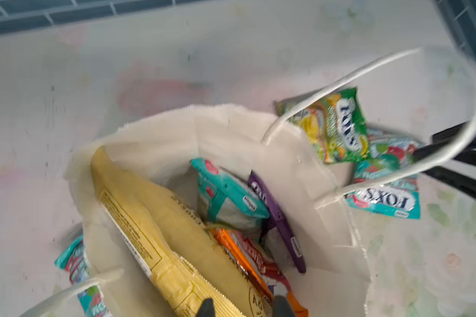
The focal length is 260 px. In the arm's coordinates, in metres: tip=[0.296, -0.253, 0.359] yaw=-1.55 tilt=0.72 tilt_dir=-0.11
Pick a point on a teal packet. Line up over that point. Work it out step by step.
Teal packet: pixel (230, 205)
Where the gripper would land: (221, 265)
Error right in the image ≈ 0.017 m
Error up in the image ≈ 0.057 m
Image right, in the arm's axes = (cos(yaw), sin(yaw)) = (cos(-1.55), sin(-1.55)) = (0.021, -1.000)
Image up, in the arm's axes = (-sin(yaw), cos(yaw)) = (1.000, 0.021)
Move = error right × image right + error up × image up = 0.017 × (0.021, -1.000) + 0.057 × (1.000, 0.021) = (0.057, -0.016) m
Goal = tip + move = (0.296, -0.253) + (0.057, -0.016) = (0.353, -0.269) m
Distance to move = √(0.057² + (-0.016)²) = 0.059 m
Lined up to begin with (within 0.02 m)? 0.059 ≥ 0.02, so no
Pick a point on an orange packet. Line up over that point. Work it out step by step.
Orange packet: pixel (245, 250)
Where the gripper would land: (221, 265)
Error right in the image ≈ 0.026 m
Error up in the image ≈ 0.007 m
Image right, in the arm's axes = (cos(yaw), sin(yaw)) = (cos(-1.55), sin(-1.55)) = (0.021, -1.000)
Image up, in the arm's axes = (-sin(yaw), cos(yaw)) = (1.000, 0.021)
Move = error right × image right + error up × image up = 0.026 × (0.021, -1.000) + 0.007 × (1.000, 0.021) = (0.008, -0.026) m
Goal = tip + move = (0.296, -0.253) + (0.008, -0.026) = (0.304, -0.279) m
Distance to move = √(0.008² + (-0.026)²) = 0.027 m
Lined up to begin with (within 0.02 m)? 0.027 ≥ 0.02, so no
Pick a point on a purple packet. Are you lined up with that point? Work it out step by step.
Purple packet: pixel (276, 221)
Where the gripper would land: (221, 265)
Error right in the image ≈ 0.075 m
Error up in the image ≈ 0.035 m
Image right, in the arm's axes = (cos(yaw), sin(yaw)) = (cos(-1.55), sin(-1.55)) = (0.021, -1.000)
Image up, in the arm's axes = (-sin(yaw), cos(yaw)) = (1.000, 0.021)
Move = error right × image right + error up × image up = 0.075 × (0.021, -1.000) + 0.035 × (1.000, 0.021) = (0.037, -0.074) m
Goal = tip + move = (0.296, -0.253) + (0.037, -0.074) = (0.333, -0.327) m
Distance to move = √(0.037² + (-0.074)²) = 0.083 m
Lined up (within 0.02 m)? 0.083 ≥ 0.02, so no
